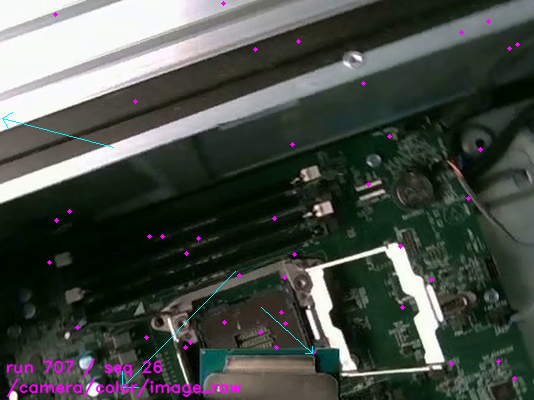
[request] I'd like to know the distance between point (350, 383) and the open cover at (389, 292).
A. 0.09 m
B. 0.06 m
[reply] B
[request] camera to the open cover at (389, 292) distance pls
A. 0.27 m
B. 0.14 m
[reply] A
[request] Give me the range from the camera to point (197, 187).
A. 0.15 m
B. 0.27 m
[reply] B
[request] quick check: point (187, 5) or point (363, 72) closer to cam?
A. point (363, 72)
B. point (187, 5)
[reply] A
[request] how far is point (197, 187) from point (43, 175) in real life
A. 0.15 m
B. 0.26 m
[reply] A
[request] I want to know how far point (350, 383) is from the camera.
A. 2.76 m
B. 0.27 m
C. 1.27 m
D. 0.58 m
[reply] B
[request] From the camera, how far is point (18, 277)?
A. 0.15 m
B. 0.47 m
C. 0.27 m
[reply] C
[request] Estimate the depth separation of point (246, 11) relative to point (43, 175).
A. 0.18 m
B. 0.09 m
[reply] A
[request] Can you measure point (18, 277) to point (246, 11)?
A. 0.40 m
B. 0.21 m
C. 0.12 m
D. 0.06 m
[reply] B
